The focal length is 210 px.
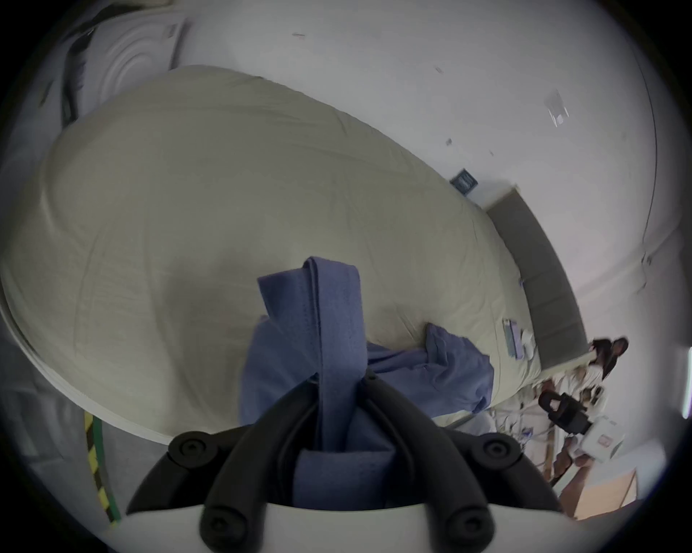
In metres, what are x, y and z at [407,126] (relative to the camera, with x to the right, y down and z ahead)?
(0.336, -0.824, 0.904)

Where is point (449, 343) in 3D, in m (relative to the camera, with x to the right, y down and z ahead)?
(0.173, 0.112, 0.306)

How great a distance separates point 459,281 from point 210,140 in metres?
0.682

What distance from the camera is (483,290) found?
1.842ft

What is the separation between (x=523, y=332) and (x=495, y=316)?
0.285 meters

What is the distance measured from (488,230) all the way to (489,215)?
312mm

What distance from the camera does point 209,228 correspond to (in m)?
0.241

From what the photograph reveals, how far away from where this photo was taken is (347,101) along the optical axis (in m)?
0.786

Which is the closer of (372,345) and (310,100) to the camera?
(372,345)

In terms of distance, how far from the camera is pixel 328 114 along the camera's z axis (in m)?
0.659

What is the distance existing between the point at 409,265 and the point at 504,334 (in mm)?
468

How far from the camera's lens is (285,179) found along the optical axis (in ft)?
1.150

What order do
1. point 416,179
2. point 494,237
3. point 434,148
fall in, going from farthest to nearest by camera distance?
point 434,148
point 494,237
point 416,179

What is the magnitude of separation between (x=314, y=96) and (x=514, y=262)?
4.460 feet

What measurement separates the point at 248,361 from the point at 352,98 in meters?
1.146

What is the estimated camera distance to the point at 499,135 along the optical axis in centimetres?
84.0

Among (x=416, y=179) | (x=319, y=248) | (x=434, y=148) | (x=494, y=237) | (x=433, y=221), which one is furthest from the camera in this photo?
(x=434, y=148)

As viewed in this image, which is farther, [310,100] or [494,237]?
[494,237]

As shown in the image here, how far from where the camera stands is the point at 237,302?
0.731 feet

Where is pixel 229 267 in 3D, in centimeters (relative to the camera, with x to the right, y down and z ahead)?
(-14.8, -1.1, 23.5)

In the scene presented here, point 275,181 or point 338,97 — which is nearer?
point 275,181

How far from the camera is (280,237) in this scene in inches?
11.49

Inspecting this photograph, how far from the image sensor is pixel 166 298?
0.179m
